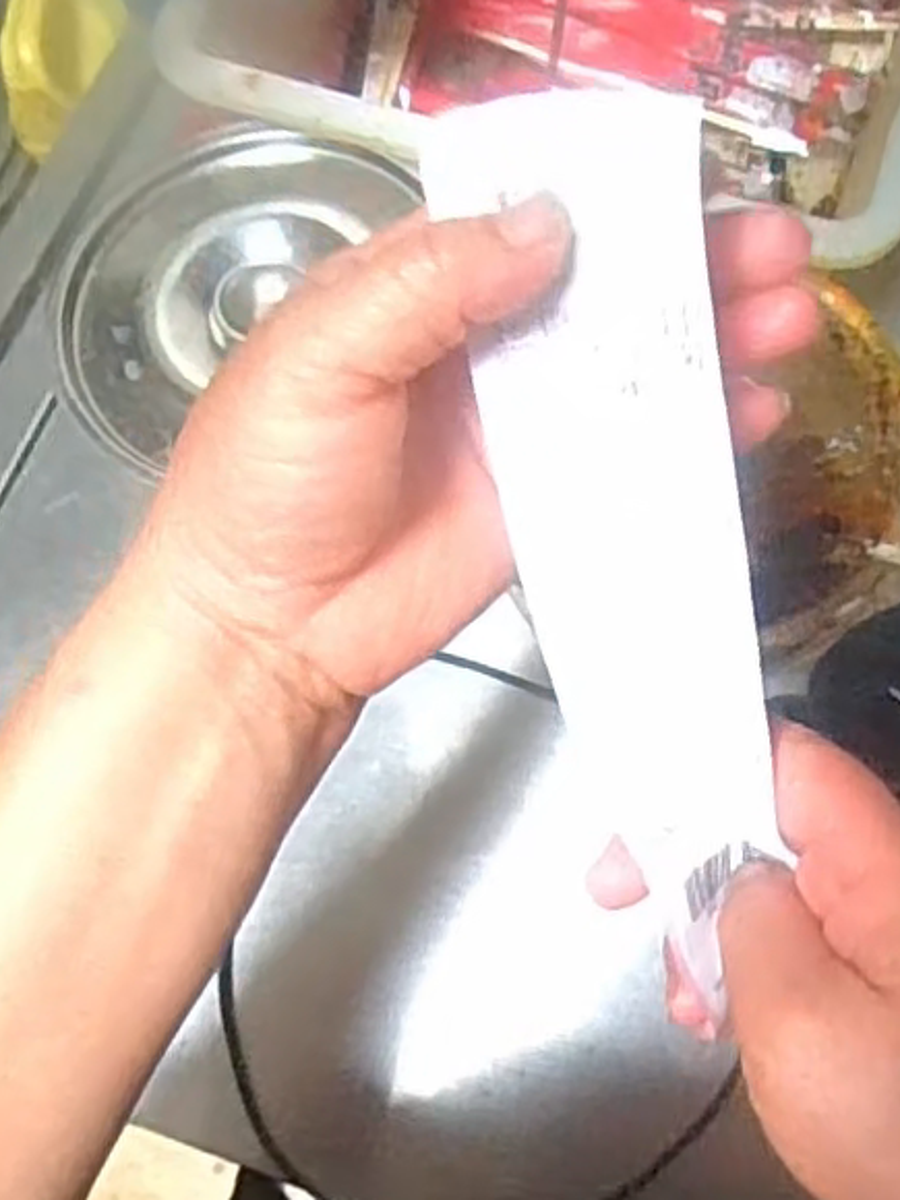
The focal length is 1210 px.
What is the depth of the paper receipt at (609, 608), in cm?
23.8
